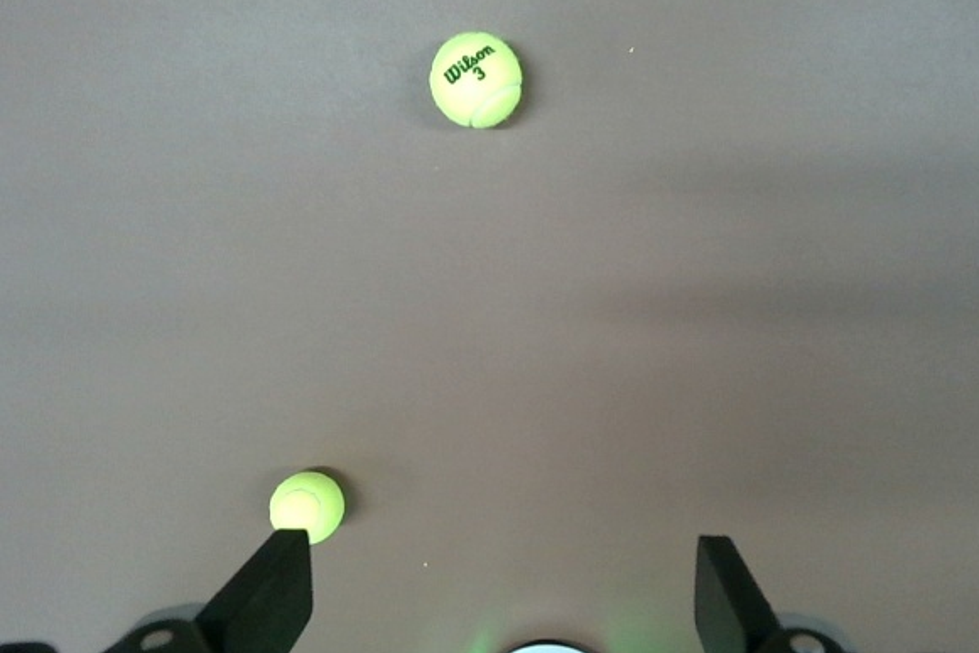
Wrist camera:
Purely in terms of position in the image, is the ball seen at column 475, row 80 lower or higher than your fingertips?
Higher
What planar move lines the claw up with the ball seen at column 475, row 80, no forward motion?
Left 4.1 centimetres / up 21.2 centimetres
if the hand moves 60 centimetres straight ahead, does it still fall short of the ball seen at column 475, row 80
No
